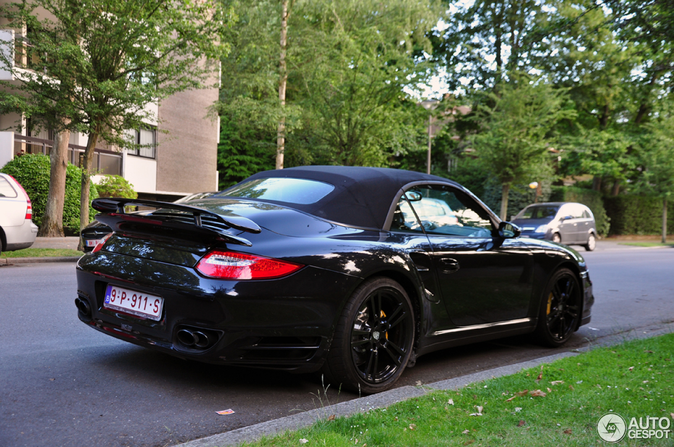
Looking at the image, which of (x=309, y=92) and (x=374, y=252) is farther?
(x=309, y=92)

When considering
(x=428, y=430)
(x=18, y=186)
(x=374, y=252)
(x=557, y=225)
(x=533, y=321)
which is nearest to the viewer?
(x=428, y=430)

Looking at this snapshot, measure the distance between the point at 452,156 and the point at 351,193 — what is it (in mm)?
32088

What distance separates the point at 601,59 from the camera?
32656 millimetres

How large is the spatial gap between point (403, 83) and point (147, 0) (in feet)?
33.4

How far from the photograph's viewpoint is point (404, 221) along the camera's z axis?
4.41 m

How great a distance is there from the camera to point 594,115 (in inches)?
1524

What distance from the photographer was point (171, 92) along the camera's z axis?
13.8m

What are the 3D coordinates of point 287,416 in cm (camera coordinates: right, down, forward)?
(-26, 102, 324)

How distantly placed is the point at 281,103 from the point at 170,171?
936 centimetres

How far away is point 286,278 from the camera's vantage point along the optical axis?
3.47m

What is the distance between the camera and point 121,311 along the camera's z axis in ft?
12.4

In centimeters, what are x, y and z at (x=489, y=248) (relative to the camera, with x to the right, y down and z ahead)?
(122, 20, 491)

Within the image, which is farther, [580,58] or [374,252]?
[580,58]

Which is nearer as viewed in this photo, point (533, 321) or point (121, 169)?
point (533, 321)

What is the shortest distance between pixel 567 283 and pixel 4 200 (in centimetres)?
927

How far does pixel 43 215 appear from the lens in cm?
1689

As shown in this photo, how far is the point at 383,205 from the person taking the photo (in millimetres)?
4309

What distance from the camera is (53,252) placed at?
12.4m

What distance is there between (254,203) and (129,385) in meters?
1.40

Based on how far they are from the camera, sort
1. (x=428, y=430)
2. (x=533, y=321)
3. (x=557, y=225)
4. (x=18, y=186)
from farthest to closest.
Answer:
1. (x=557, y=225)
2. (x=18, y=186)
3. (x=533, y=321)
4. (x=428, y=430)

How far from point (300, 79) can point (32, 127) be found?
13.0m

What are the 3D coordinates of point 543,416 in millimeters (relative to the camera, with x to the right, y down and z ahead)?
(1099, 1032, 3273)
